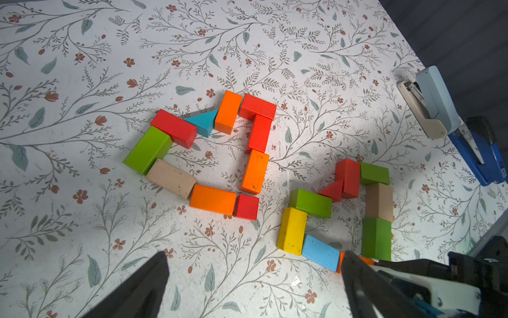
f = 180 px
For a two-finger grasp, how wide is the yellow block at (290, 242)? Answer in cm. Roughly 3.5 cm.
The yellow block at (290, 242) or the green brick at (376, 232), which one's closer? The yellow block is closer to the camera.
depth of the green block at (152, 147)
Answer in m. Around 0.245 m.
